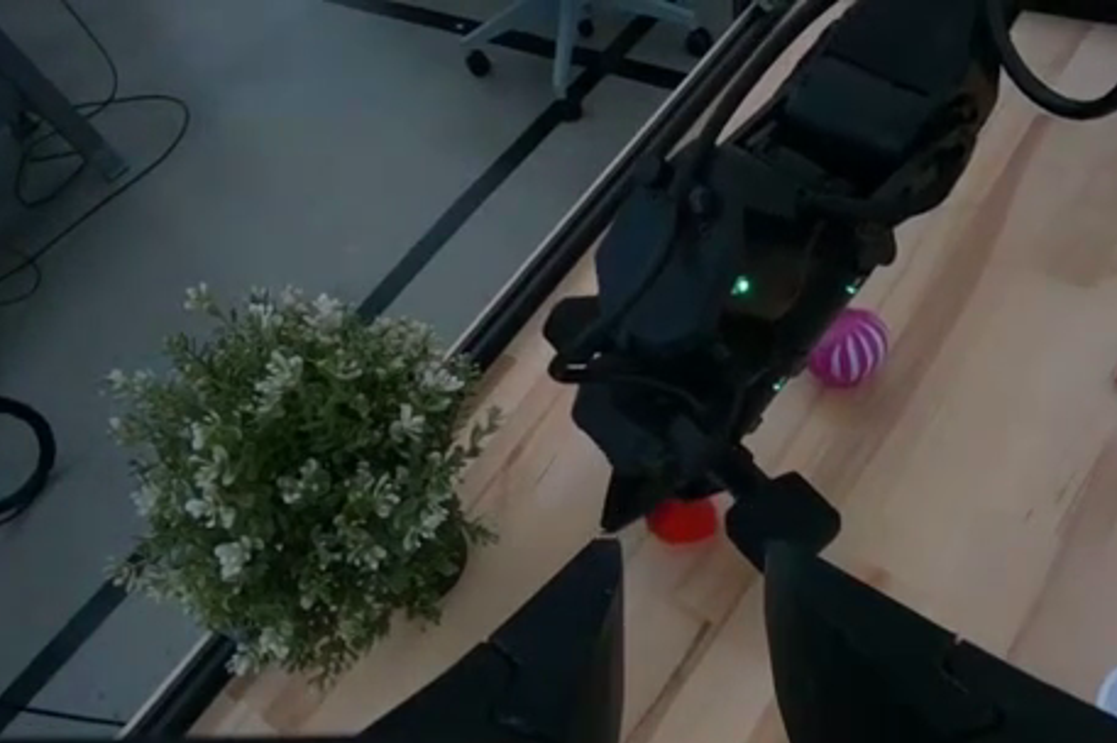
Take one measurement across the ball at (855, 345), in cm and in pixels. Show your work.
Real size ≈ 5.2 cm
Opposite edges: (820, 380), (881, 320)
Apparent size = sqrt((881 - 820)^2 + (380 - 320)^2) = 86 px
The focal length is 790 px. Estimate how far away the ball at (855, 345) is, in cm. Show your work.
Distance = focal length * real size / apparent size = 790 * 5.2 / 86 = 47.8 cm
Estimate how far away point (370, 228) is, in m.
2.023
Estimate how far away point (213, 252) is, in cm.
210.6
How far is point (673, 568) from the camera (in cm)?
47.9
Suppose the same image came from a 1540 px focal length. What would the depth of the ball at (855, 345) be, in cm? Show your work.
Distance = focal length * real size / apparent size = 1540 * 5.2 / 86 = 93.1 cm
